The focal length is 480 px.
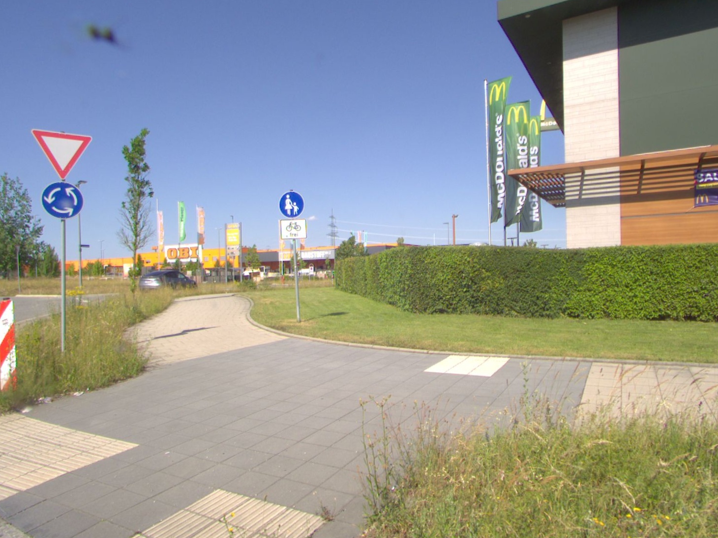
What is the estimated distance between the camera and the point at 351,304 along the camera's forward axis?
15.6 meters

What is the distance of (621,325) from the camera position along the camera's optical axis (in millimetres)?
9148

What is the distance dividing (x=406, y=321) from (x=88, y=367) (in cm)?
670

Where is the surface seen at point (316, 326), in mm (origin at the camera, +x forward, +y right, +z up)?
(10356, -911, -1191)

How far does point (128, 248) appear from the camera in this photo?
18.9 m

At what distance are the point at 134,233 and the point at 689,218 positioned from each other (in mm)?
18570

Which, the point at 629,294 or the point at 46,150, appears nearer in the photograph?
the point at 46,150

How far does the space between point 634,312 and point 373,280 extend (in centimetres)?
925

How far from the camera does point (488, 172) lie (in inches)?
953

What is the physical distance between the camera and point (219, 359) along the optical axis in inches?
295

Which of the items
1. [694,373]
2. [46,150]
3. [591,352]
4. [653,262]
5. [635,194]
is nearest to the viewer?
[694,373]

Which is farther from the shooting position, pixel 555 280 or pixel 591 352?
pixel 555 280

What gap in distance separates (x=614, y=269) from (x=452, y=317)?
3.50m

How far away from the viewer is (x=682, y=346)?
7037mm

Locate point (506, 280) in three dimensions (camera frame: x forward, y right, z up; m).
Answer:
(11.07, 3.39, -0.26)

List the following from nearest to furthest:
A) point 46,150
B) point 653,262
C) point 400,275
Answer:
point 46,150, point 653,262, point 400,275

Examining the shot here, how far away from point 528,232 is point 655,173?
15510 millimetres

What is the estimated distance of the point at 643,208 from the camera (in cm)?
1459

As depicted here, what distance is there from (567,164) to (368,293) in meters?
8.41

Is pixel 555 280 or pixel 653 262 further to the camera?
pixel 555 280

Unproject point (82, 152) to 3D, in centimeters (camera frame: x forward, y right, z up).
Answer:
(809, -459, 186)

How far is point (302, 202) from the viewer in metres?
10.9

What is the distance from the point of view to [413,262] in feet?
40.9
